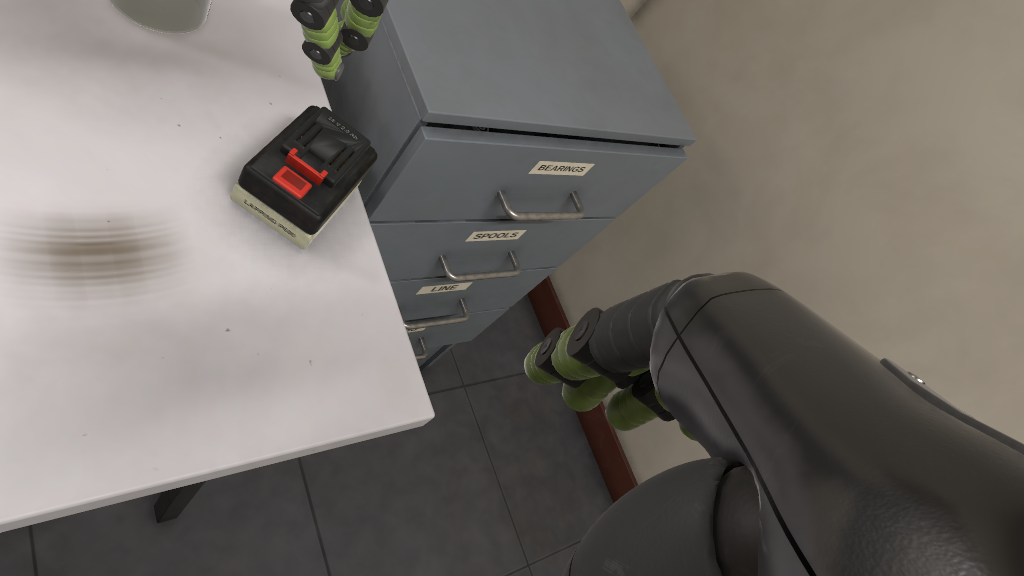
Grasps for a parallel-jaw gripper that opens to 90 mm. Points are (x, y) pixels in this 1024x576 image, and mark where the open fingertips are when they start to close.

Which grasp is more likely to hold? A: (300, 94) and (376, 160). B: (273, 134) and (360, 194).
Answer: B

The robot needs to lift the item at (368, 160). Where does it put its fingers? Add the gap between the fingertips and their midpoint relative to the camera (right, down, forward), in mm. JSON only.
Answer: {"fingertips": [[262, 139], [354, 206]], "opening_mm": 90, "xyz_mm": [-169, -96, 547]}

